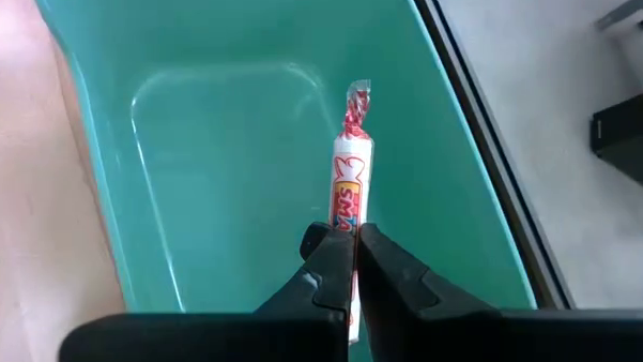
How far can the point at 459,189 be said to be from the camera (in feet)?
0.528

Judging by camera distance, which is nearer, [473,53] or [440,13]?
[440,13]

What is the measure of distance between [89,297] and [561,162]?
2.053m

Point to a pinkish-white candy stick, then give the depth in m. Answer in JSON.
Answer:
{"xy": [350, 185], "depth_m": 0.102}

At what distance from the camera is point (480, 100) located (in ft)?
0.853

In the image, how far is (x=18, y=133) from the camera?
0.520 feet

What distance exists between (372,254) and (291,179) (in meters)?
0.120

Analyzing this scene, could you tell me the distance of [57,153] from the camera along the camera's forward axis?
16.2cm

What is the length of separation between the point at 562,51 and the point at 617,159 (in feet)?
2.224

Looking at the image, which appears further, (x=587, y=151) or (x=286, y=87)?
(x=587, y=151)

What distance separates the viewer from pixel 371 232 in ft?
0.320

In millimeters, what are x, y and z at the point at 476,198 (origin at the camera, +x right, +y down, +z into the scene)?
(70, 8, 155)

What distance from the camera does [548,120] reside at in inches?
69.45

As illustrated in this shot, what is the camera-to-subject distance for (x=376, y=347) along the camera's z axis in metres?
0.083

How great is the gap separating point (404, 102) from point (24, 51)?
7.35 inches

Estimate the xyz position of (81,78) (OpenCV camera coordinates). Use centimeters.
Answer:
(-8.5, -3.6, 12.3)

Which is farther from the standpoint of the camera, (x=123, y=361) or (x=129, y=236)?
(x=129, y=236)

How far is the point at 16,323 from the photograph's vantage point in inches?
5.56
